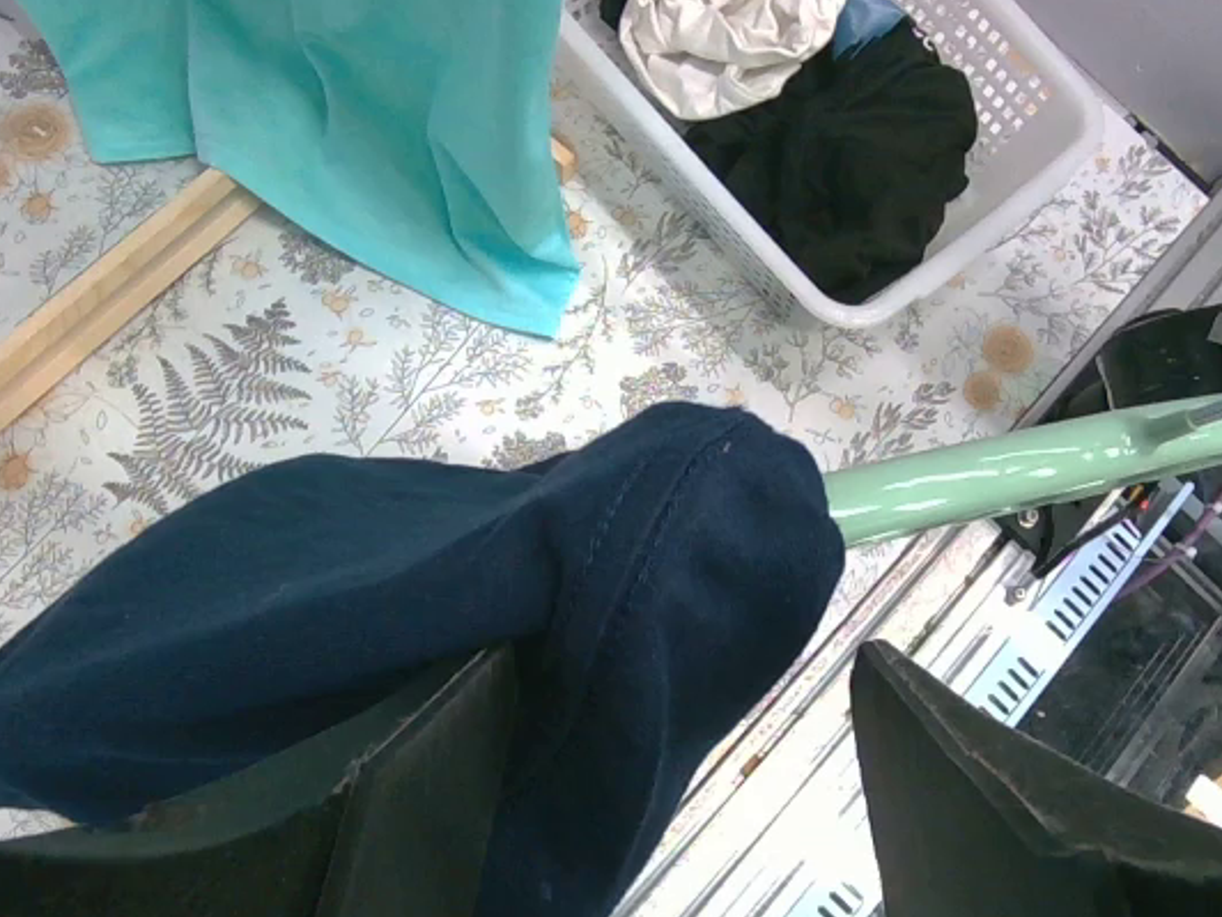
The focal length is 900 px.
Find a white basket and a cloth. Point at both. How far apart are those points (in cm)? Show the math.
White basket: at (1039, 111), depth ≈ 61.0 cm
Cloth: at (851, 164), depth ≈ 55.7 cm
Gap in the image plane ≈ 15.2 cm
Depth gap = 61.0 - 55.7 = 5.3 cm
Total distance = sqrt(gap in the image plane^2 + depth gap^2) = sqrt(15.2^2 + 5.3^2) = 16.1 cm
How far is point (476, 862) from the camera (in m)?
0.121
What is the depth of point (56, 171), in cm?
56.5
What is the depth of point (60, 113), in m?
0.573
